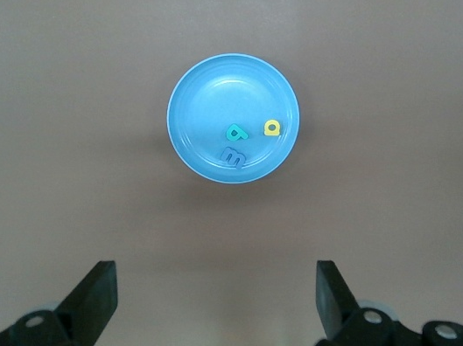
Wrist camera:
### Give me the range from the camera to the blue plate. Tell me briefly.
The blue plate sits 52.5 cm from the camera.

### More than 10 cm wide: is that true of the blue plate?
Yes

